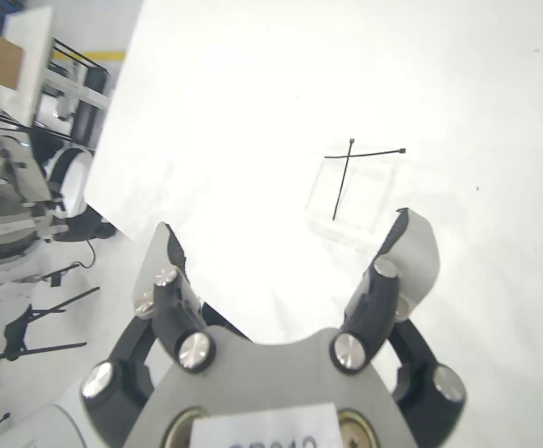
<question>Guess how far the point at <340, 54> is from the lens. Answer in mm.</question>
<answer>254 mm</answer>
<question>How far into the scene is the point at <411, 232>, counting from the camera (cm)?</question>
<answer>7.8 cm</answer>
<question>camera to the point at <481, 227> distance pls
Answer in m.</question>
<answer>0.189 m</answer>
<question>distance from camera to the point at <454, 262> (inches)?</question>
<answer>7.8 in</answer>
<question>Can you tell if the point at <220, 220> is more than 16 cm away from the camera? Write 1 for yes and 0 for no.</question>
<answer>1</answer>
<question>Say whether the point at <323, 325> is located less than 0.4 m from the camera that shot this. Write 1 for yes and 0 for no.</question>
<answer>1</answer>
